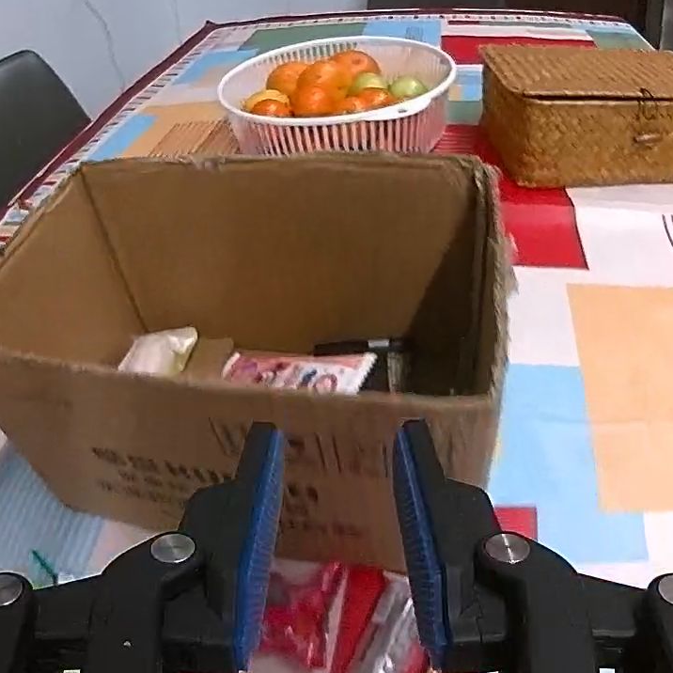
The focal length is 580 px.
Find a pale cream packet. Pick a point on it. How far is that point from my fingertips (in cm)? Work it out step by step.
Where the fingertips would meet: at (342, 443), depth ≈ 12.9 cm
Pale cream packet: at (162, 350), depth ≈ 34.5 cm
Ahead = object depth − fingertip depth = 34.5 − 12.9 = 21.6 cm
Right of the fingertips ≈ -10.9 cm
Down from the fingertips ≈ 0.5 cm
Distance = √(ahead² + right² + down²) = √(21.6² + (-10.9)² + 0.5²) = 24.2 cm
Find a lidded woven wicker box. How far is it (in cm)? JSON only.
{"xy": [609, 113], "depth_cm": 45.8}
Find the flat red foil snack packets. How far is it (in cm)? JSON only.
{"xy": [303, 609], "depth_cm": 23.0}
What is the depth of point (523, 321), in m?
0.38
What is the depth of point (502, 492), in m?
0.29
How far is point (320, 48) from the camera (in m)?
0.70
